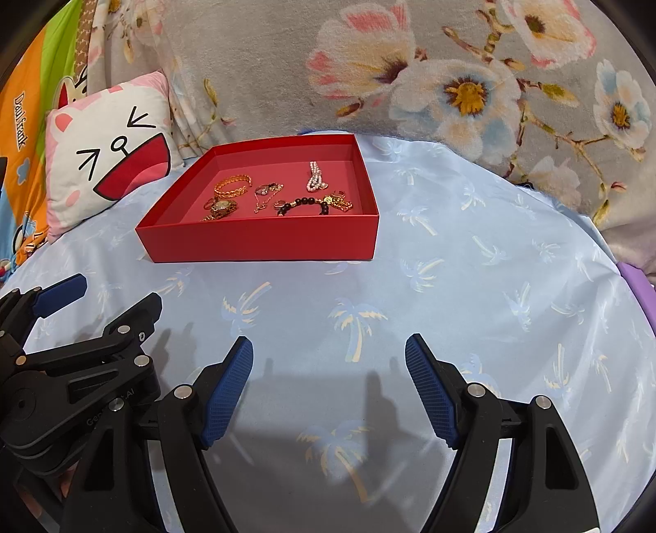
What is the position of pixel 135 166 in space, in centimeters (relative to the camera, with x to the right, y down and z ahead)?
(-39.6, -22.3, 36.9)

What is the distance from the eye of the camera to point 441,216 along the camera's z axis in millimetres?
280

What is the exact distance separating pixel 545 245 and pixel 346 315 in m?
0.272

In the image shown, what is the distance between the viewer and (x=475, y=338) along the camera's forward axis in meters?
0.169

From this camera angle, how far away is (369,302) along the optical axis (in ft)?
0.654

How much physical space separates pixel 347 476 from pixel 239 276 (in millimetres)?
182

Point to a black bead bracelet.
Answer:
(306,205)

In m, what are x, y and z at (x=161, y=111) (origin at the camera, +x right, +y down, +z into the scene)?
(-0.389, -0.381, 0.398)

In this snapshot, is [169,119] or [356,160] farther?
[169,119]

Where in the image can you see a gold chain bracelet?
(233, 185)

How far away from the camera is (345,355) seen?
164mm

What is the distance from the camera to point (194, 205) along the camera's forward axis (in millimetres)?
315

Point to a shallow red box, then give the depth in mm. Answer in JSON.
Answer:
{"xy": [263, 246], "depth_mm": 222}

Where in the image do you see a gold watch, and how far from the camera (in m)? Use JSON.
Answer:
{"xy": [224, 208], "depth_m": 0.279}

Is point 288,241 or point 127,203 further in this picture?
point 127,203

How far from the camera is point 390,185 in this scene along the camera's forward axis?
1.057 feet

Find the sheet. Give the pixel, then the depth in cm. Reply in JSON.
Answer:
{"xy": [472, 287], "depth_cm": 20.6}

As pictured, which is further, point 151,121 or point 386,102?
point 151,121

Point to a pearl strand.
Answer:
(316,181)

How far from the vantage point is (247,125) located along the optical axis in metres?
0.429

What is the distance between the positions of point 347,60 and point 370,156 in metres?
0.172

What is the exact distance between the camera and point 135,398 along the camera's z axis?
0.067 meters

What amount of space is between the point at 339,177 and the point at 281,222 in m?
0.187
